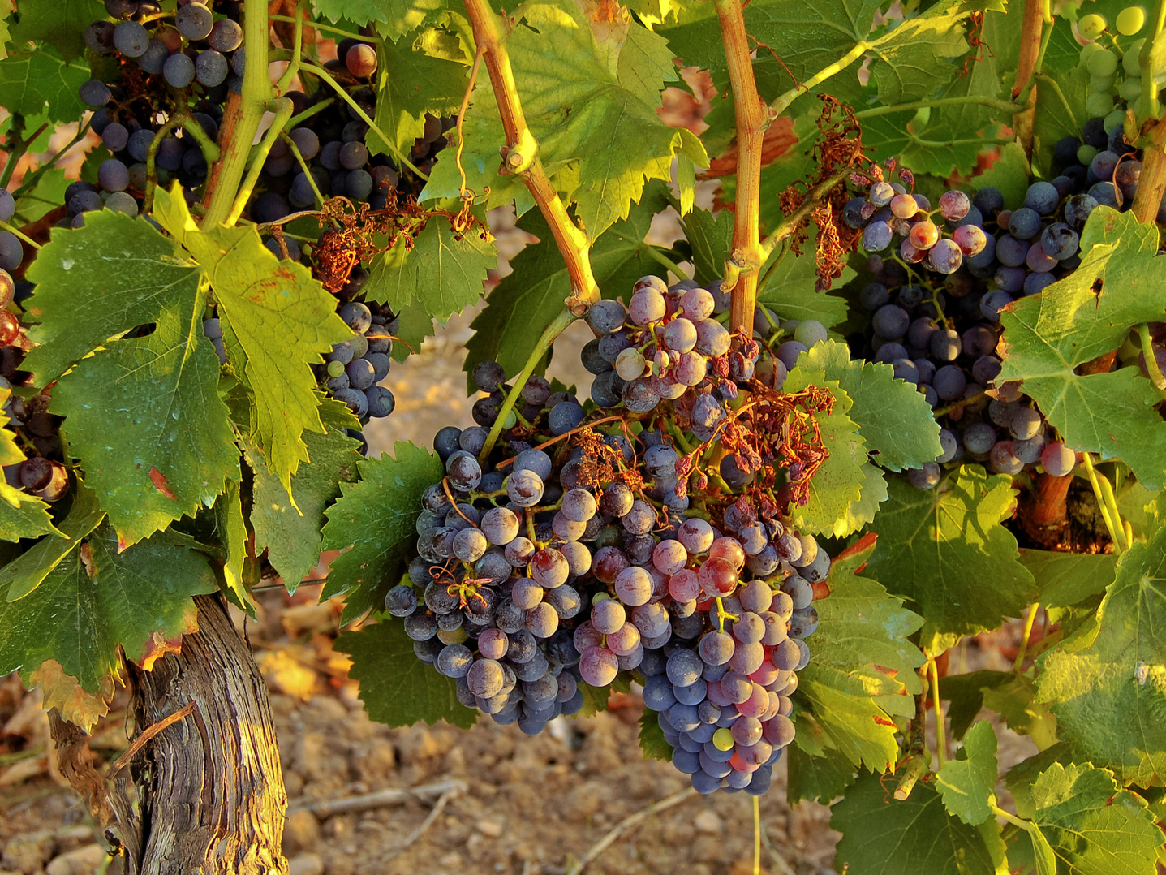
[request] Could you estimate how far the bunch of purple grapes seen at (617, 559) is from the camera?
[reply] 51.3 cm.
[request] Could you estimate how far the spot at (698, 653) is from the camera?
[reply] 52.6 cm.
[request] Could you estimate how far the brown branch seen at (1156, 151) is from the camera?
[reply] 52.8 cm.
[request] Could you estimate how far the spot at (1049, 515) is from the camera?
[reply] 66.2 cm.
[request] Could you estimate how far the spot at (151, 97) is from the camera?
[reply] 57.2 cm.
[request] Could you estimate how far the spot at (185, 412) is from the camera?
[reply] 48.0 cm.
